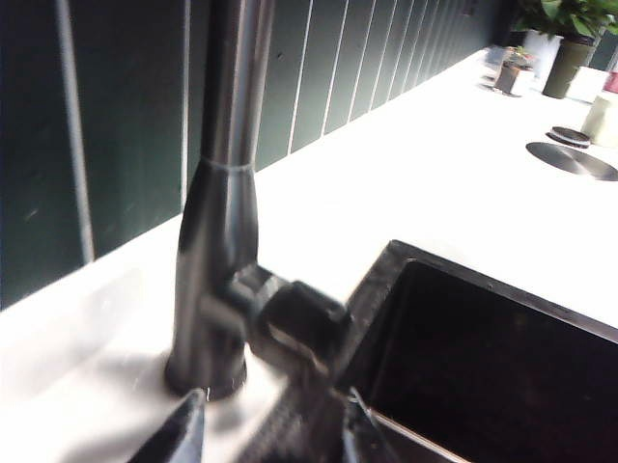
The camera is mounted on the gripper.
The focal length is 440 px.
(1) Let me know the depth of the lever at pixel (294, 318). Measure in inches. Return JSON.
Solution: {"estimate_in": 7.9}
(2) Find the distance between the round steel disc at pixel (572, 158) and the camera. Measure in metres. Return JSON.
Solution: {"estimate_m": 0.801}
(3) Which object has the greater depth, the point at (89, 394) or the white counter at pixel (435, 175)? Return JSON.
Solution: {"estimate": "white counter at pixel (435, 175)"}
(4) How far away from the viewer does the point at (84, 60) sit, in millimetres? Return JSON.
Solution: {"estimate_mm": 205}
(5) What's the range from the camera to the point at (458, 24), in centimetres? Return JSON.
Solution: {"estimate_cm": 96.7}
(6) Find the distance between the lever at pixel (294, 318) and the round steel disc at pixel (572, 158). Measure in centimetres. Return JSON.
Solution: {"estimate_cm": 78.4}
